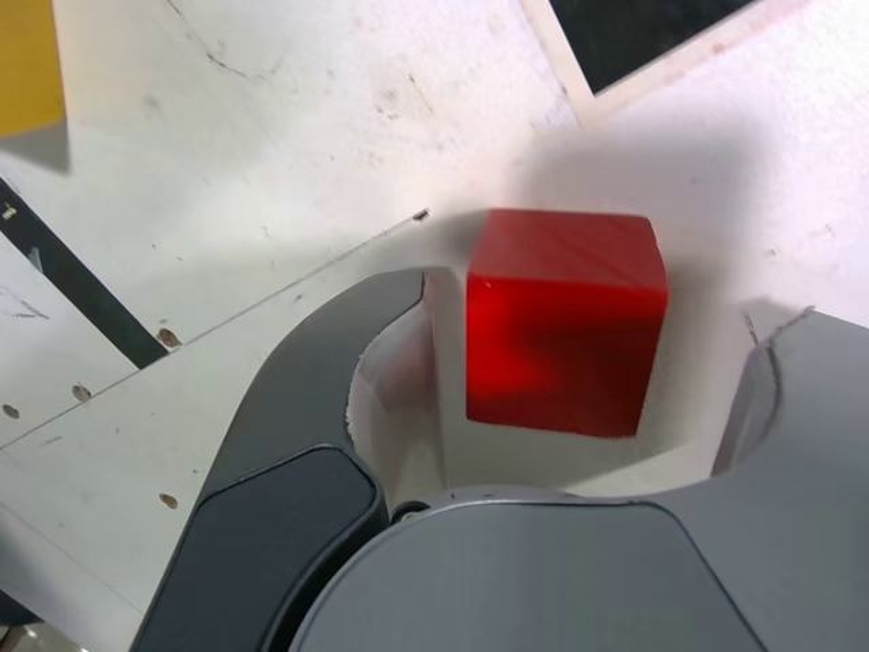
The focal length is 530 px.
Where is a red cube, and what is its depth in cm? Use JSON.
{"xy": [565, 285], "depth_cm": 10.4}
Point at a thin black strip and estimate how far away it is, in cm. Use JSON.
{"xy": [22, 227], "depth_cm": 18.1}
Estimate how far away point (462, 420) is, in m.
0.183
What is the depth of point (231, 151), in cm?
14.8
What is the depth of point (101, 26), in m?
0.137
